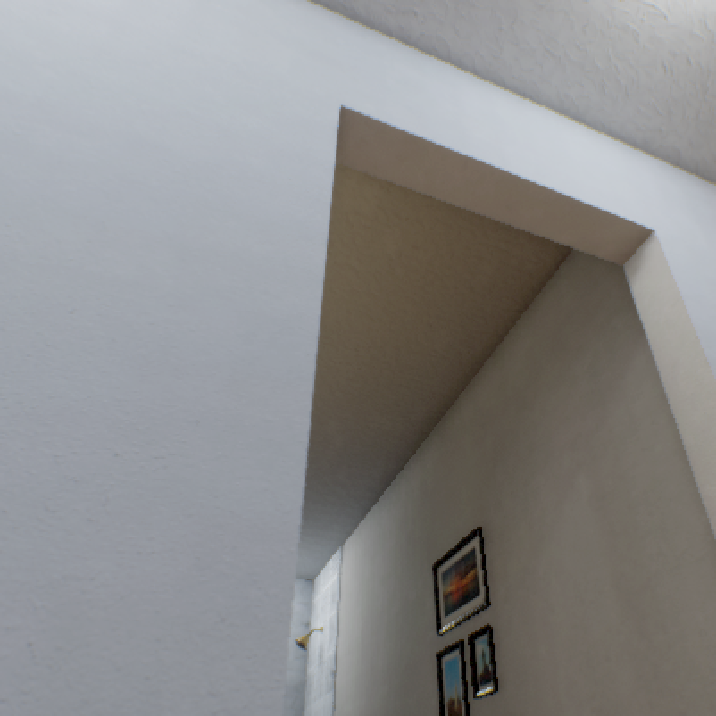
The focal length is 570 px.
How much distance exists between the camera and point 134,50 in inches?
43.0

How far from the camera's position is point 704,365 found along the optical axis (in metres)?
1.12

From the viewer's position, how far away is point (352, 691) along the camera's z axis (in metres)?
2.99

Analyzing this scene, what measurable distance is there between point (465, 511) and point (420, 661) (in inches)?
27.1

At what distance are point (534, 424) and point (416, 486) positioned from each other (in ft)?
3.47

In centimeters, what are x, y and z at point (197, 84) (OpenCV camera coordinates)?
(-27, -46, 109)

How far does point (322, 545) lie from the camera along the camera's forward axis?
3.90m

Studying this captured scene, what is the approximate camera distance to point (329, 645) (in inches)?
142

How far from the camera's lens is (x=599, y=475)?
149cm

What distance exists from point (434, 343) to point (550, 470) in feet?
2.56

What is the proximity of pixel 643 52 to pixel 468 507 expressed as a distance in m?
1.57

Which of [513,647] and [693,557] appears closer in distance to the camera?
[693,557]

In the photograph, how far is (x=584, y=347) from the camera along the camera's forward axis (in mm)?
1719

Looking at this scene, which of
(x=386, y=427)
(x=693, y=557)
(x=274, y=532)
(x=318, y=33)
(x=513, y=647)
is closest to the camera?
(x=274, y=532)

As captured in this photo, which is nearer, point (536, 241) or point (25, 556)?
point (25, 556)

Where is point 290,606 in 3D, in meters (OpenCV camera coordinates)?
(-0.07, 0.25, 0.56)

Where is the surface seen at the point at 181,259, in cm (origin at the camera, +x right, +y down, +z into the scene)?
(-23, -13, 82)

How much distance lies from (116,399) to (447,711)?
1886 millimetres

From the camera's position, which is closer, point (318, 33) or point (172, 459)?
point (172, 459)

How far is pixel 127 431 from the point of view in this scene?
2.09 feet

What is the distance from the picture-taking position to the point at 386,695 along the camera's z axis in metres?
2.52

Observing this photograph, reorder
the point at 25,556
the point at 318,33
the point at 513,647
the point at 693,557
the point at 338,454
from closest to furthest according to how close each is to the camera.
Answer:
1. the point at 25,556
2. the point at 693,557
3. the point at 318,33
4. the point at 513,647
5. the point at 338,454

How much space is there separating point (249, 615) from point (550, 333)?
1624 millimetres
